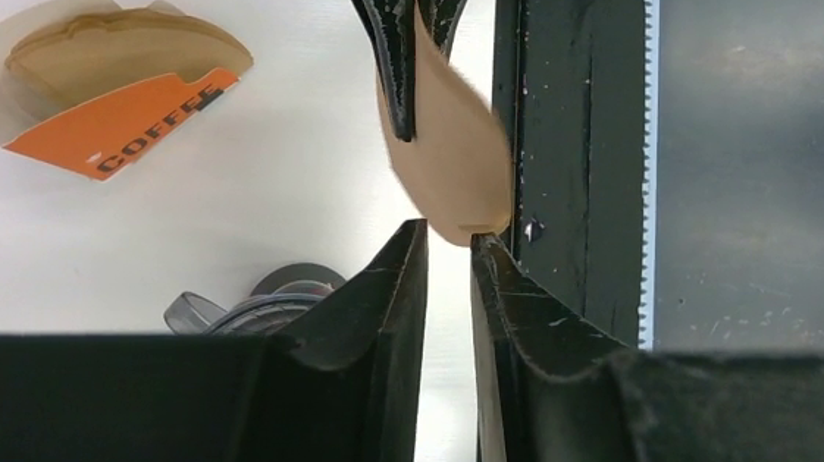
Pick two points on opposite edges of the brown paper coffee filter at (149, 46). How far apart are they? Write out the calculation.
Physical span ≈ 13.6 cm
Edge pixels: (12, 73), (227, 32)
Span in pixels = √((227 - 12)² + (73 - 32)²) = 219 px
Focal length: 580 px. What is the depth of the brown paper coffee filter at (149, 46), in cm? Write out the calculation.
Depth = focal length · physical span / span in pixels = 580 · 13.6 / 219 = 36.0 cm
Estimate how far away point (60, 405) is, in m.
0.032
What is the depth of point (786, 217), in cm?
54.4
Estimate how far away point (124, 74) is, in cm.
36.5
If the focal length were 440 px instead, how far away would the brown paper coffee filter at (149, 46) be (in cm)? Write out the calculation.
Depth = focal length · physical span / span in pixels = 440 · 13.6 / 219 = 27.3 cm
